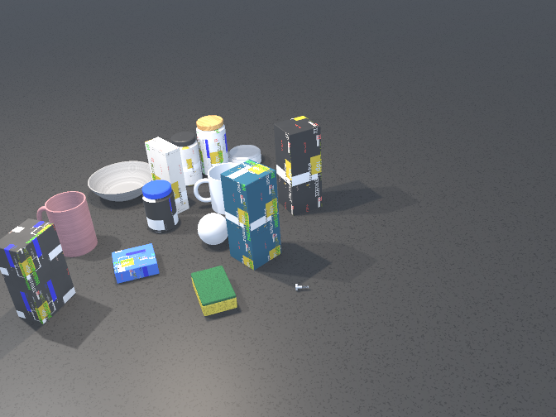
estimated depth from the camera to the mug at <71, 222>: 116 centimeters.
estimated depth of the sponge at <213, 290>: 103 centimeters.
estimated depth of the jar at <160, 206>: 122 centimeters.
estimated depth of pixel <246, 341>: 96 centimeters.
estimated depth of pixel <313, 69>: 212 centimeters.
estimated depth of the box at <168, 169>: 125 centimeters.
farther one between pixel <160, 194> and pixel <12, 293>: Pixel <160, 194>.
